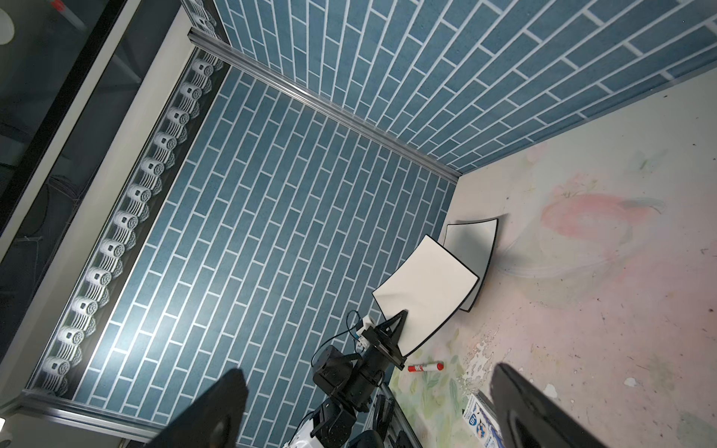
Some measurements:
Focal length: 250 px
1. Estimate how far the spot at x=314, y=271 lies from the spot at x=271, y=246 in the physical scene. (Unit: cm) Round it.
16
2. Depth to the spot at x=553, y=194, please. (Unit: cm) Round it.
50
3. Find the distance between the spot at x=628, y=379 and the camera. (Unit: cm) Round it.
30
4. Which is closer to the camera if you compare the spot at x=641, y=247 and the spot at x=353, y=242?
spot at x=641, y=247
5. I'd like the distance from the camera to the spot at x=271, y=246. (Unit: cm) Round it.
80
